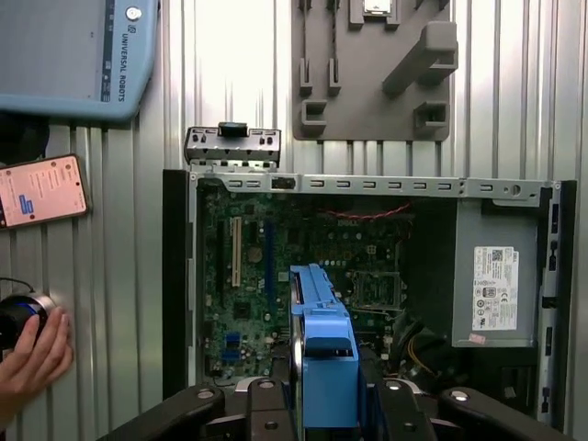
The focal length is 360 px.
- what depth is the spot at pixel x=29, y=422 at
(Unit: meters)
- 0.47 m
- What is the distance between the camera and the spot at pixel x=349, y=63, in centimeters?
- 46 cm
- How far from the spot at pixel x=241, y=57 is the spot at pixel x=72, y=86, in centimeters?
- 21 cm
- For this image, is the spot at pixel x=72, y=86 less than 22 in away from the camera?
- yes
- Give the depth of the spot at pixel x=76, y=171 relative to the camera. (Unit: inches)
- 18 in
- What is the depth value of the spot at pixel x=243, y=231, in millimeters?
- 452 mm
